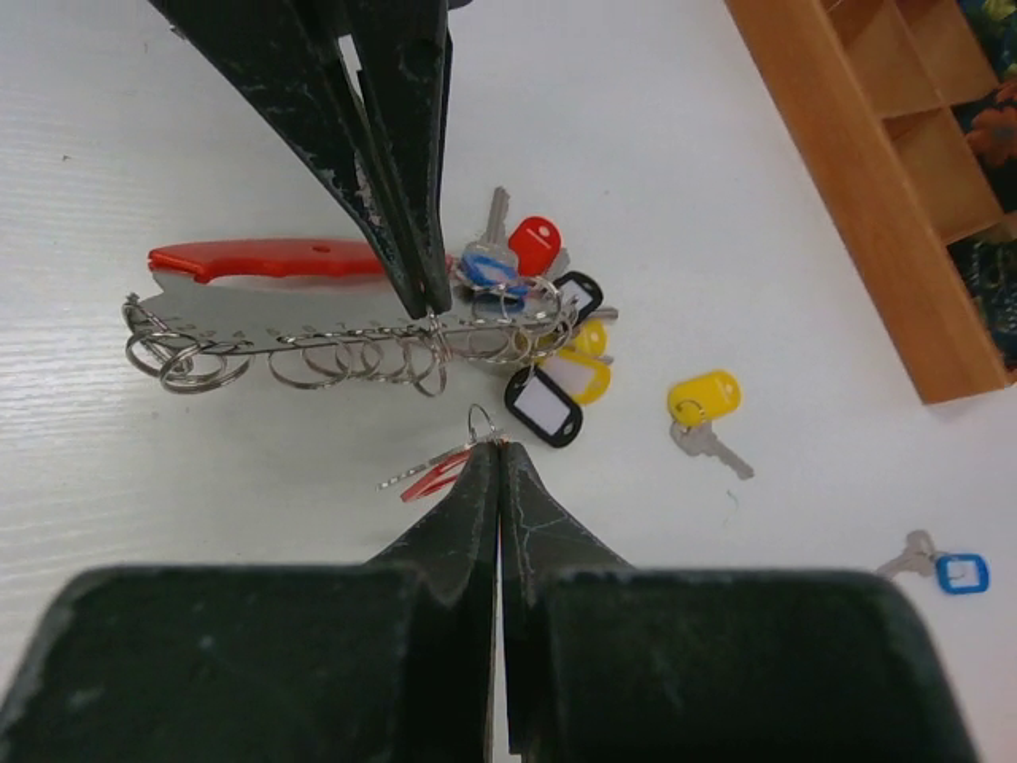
1. Which side of the photo, top or bottom, should a crop start from so that the red-tagged key at (534,239) disappears before the yellow-tagged key at (704,398)?
top
2. Name the side of the yellow-tagged key at (704,398) where the red-tagged key at (534,239) is, left or right.
left
3. If my eyes are on the yellow-tagged key at (704,398) and I'm where the camera is, should I glance right or left to spot the red-tagged key at (534,239)?
left
4. For a loop over y counting up from 0 in top-left-origin pixel coordinates, which is reached first, the yellow-tagged key at (704,398) or the red-tagged key at (534,239)?
the red-tagged key
